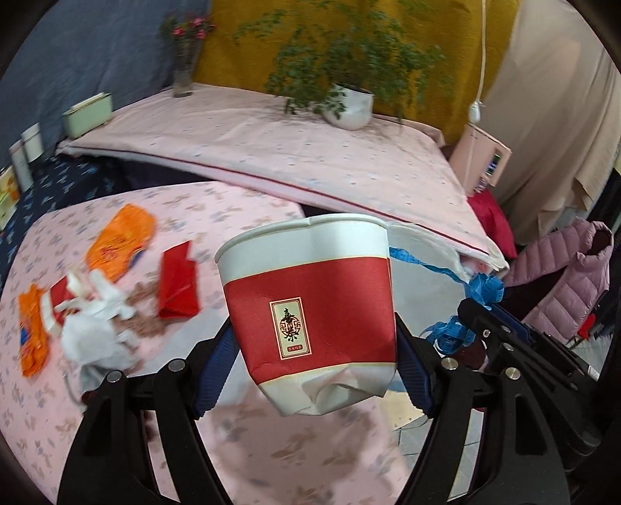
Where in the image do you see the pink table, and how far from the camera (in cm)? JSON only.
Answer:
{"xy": [271, 446], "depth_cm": 17.6}

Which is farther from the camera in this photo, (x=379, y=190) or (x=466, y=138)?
(x=466, y=138)

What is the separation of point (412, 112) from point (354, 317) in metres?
0.995

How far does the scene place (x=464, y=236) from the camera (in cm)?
41.5

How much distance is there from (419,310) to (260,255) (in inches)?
17.72

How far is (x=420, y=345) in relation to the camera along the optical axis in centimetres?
8.6

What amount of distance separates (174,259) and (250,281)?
0.627 ft

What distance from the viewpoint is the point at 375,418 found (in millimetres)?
207

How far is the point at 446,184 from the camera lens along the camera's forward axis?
58.8 centimetres

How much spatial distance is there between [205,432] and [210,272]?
0.663 feet

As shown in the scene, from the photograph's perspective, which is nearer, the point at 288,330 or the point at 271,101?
the point at 288,330

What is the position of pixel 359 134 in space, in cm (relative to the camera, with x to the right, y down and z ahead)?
(15.6, -37.8, 68.9)

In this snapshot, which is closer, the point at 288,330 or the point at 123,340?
the point at 288,330

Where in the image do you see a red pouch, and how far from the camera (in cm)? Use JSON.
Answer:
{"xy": [177, 283], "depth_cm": 22.0}

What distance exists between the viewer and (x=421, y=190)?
51.6 centimetres

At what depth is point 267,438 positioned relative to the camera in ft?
0.593

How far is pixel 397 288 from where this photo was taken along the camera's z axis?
1.649 feet

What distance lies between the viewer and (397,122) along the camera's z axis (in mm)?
847

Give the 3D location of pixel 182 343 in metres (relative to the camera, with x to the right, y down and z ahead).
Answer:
(-0.137, 0.097, 0.215)
